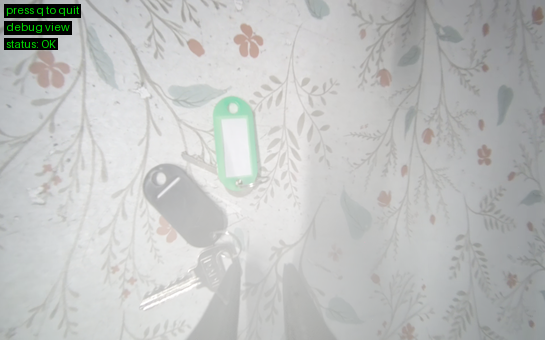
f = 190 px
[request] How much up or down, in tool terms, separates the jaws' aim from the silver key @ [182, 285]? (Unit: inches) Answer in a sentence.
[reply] In the eye-in-hand camera, the up/down gap between the gripper's aim and the silver key @ [182, 285] is 0.6 in down.
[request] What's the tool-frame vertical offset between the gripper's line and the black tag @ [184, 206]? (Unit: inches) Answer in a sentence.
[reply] In the tool frame, the up-or-down offset from the tool line to the black tag @ [184, 206] is 1.0 in up.
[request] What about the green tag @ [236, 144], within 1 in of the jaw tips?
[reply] No
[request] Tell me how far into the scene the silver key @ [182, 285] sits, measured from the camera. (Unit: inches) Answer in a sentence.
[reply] From where the picture was taken, the silver key @ [182, 285] is about 4.1 in away.
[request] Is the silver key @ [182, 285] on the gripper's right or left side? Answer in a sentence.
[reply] In this image, the silver key @ [182, 285] sits on the gripper's left.
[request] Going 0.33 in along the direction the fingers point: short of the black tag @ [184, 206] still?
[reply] Yes
